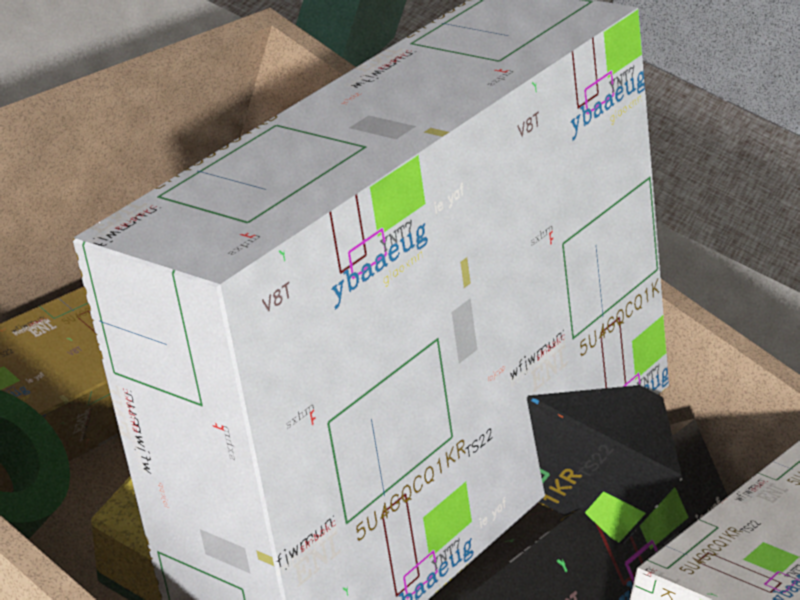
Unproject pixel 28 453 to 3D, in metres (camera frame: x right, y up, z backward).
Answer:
(-0.130, -0.054, -0.703)

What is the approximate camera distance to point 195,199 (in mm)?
582

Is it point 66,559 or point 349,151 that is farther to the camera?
point 66,559

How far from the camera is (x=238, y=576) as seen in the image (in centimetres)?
59.9

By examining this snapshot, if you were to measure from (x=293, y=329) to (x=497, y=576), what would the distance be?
0.135 meters

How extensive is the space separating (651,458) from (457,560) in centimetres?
7.8

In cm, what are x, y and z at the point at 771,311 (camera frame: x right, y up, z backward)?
(18.3, -0.6, -99.4)

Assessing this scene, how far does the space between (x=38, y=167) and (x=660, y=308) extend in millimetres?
239

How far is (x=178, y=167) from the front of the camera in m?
0.842

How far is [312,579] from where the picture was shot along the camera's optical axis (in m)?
0.597

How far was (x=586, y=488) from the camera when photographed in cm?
68.4

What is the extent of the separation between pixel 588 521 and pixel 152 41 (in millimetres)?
438

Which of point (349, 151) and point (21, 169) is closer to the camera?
point (349, 151)

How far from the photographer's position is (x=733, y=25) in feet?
7.827

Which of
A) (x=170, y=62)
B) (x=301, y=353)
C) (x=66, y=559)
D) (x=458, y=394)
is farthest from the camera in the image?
(x=170, y=62)

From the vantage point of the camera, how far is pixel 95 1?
1.039 metres

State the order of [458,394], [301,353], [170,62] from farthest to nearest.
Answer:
[170,62] > [458,394] > [301,353]

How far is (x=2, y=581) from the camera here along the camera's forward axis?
22.60 inches

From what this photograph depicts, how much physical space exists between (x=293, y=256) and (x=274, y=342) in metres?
0.024

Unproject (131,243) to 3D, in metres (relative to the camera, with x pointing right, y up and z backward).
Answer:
(-0.075, 0.016, -0.564)

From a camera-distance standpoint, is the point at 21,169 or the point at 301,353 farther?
the point at 21,169

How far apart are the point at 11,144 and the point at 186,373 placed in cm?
20.5

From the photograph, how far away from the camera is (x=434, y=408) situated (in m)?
0.624
